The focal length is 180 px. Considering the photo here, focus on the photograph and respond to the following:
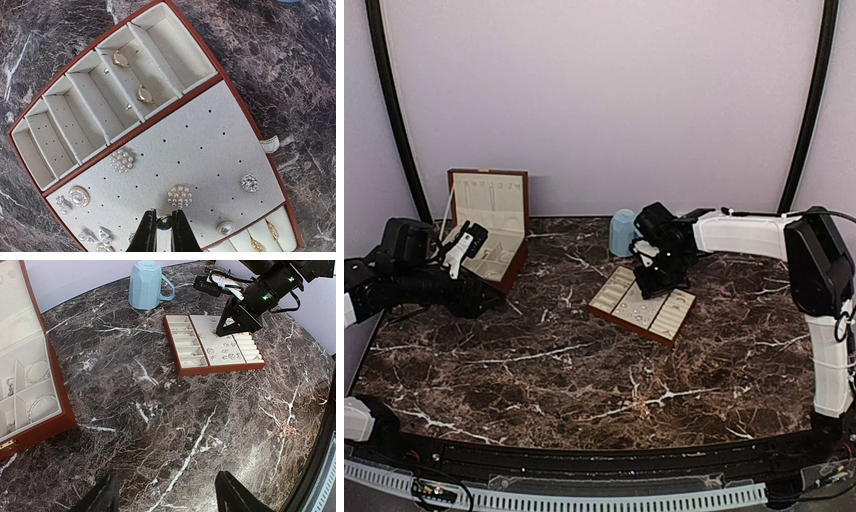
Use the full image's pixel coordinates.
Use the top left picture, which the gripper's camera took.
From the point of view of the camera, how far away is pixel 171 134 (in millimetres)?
95

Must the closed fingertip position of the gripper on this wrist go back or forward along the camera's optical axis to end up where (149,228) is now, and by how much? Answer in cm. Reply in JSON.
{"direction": "back", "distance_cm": 2.1}

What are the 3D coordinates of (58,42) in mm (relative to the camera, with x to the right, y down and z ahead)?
(-86, -69, 120)

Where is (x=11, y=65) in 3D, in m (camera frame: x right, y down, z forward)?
(-0.150, -0.060, 0.128)

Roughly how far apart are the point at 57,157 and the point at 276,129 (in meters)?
0.16

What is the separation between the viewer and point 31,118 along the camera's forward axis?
0.11 meters

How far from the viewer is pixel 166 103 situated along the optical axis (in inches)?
3.76

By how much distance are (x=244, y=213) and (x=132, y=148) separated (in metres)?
0.08

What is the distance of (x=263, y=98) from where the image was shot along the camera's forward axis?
0.11 metres

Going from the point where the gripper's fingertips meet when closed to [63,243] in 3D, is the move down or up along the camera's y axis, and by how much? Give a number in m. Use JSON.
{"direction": "down", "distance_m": 0.072}

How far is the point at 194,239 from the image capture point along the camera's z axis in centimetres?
6.4

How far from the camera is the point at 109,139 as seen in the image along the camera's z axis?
100mm

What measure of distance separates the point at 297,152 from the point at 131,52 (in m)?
0.14

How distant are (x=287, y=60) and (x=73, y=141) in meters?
0.16

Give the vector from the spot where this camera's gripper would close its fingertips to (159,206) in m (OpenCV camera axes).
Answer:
(-0.003, -0.004, 0.007)

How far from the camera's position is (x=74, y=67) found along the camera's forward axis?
98 millimetres

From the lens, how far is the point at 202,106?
9.2 centimetres

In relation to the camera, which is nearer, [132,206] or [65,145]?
[132,206]

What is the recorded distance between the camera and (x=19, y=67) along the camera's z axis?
0.13 m

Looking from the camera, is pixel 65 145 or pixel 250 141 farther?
pixel 65 145

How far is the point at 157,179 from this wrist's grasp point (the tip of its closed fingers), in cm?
2.3

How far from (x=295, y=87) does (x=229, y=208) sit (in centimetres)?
9.8

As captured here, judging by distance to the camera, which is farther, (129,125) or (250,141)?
(129,125)

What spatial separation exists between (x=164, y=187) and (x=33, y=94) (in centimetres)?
13.3

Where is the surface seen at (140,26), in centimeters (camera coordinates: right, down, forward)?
(-1.4, -6.2, 9.9)
